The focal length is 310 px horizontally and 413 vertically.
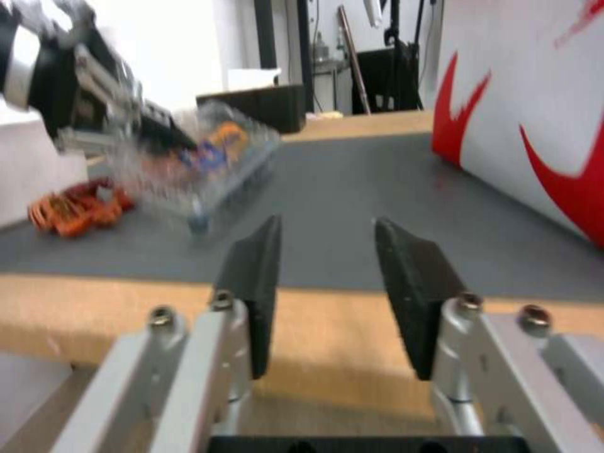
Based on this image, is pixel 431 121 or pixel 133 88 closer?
pixel 133 88

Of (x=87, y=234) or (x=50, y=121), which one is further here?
(x=87, y=234)

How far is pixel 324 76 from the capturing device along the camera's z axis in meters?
1.776

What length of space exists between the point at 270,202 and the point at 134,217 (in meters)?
0.164

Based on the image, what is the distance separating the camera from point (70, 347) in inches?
8.42

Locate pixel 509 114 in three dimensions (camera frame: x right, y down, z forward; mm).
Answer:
(171, -69, 250)

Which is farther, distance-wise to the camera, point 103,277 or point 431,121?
point 431,121

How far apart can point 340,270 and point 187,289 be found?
0.116 meters

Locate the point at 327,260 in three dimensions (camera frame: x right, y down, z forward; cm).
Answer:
(2.0, 2.0, 23.9)

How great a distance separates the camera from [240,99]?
65.2 cm

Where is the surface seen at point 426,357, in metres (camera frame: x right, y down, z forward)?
(0.035, 0.028, 0.086)

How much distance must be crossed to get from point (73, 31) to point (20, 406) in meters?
1.412

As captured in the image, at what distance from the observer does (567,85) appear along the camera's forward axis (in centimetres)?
19.9

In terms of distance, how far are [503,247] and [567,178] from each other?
5.3 cm

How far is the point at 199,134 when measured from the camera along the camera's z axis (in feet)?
1.185

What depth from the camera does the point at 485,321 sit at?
0.068m

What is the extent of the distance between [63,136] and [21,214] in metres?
0.200

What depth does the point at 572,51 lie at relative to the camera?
19.2 centimetres

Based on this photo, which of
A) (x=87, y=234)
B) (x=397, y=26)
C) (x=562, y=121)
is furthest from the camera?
(x=397, y=26)

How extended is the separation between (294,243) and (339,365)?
11.9 cm

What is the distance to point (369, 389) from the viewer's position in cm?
15.8

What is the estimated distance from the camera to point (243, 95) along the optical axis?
2.130 feet

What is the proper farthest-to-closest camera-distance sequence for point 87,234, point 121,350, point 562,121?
point 87,234, point 562,121, point 121,350
